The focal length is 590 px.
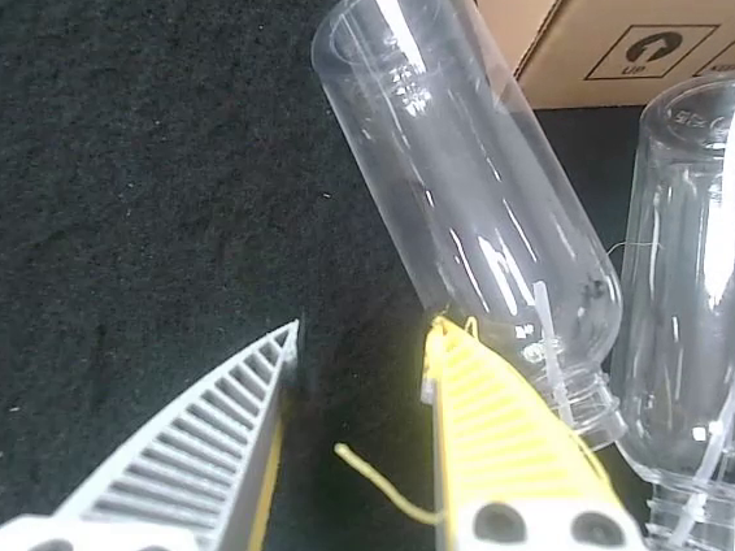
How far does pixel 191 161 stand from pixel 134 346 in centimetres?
5.6

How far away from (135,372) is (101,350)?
0.011 m

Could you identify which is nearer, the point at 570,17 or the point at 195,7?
the point at 570,17

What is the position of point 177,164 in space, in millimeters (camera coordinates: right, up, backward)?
(-57, 33, -176)

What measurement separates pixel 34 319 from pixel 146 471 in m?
0.089

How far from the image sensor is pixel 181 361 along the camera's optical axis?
0.165 m

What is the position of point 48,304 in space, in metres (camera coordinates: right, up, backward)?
(-0.088, -0.008, -0.164)

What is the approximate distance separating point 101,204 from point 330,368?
0.082 m

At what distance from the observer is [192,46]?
7.38 inches

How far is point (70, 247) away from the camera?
169 millimetres

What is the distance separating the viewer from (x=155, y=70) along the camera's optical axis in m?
0.184

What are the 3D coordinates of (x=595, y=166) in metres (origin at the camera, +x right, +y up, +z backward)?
(0.073, 0.035, -0.187)

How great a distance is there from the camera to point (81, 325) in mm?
164

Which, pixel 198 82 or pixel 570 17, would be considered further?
pixel 198 82

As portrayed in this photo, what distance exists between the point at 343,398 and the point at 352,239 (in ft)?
0.150

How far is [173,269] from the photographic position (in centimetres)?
17.0

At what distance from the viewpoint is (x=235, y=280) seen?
0.563 feet

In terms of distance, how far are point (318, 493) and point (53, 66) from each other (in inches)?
5.94

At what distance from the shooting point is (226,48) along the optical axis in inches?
7.41

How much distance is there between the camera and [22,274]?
163mm
